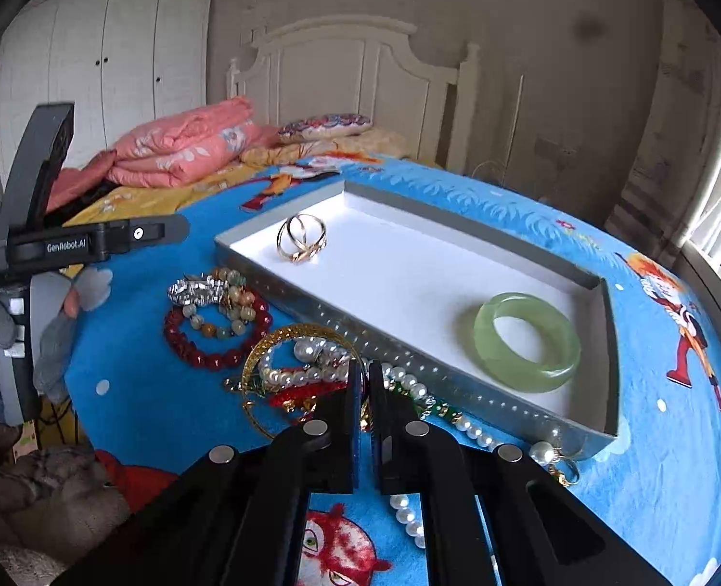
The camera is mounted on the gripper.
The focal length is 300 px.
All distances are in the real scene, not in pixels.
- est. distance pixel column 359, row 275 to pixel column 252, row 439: 14.4 cm
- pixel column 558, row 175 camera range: 90.0 cm
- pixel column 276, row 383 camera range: 14.2 cm
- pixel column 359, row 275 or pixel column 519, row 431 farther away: Pixel column 359, row 275
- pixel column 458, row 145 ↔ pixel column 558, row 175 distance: 42.3 cm
